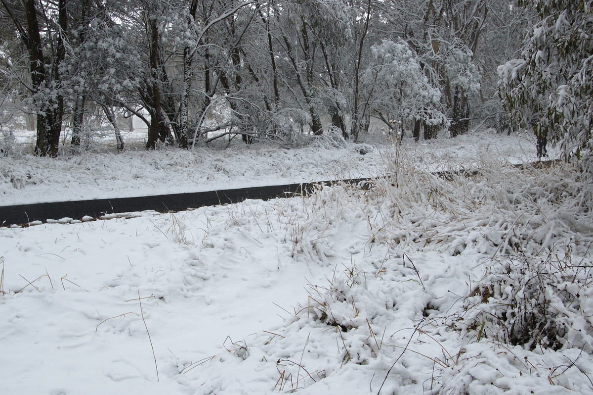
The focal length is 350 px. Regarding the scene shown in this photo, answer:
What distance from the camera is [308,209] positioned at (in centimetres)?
542

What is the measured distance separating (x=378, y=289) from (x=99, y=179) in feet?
25.8

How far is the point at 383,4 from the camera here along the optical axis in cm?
1828

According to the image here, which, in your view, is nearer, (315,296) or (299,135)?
(315,296)

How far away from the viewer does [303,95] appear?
734 inches

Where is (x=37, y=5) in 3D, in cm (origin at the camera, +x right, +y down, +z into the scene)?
(-825, -611, 1127)

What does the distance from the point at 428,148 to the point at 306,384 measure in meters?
13.7

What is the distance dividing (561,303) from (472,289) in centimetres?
68

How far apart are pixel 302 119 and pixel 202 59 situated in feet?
15.0

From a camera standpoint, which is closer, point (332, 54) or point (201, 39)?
point (201, 39)

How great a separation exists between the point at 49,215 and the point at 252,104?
8.81 metres

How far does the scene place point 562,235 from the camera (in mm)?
3818

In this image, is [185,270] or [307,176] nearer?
[185,270]

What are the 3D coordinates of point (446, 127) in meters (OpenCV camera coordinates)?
(7.01, -3.27, 16.52)

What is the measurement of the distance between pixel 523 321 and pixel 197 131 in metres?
12.3

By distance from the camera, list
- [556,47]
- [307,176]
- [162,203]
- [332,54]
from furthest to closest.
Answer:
[332,54]
[307,176]
[162,203]
[556,47]

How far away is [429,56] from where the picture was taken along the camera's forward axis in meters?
17.5

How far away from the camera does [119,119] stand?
1446cm

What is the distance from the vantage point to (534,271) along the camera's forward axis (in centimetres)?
284

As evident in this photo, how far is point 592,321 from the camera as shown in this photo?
7.80 ft

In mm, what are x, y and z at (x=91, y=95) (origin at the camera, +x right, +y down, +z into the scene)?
(-6934, -3455, 11961)

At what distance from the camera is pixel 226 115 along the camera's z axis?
14992 millimetres

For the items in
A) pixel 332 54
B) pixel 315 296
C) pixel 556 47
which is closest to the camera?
pixel 315 296
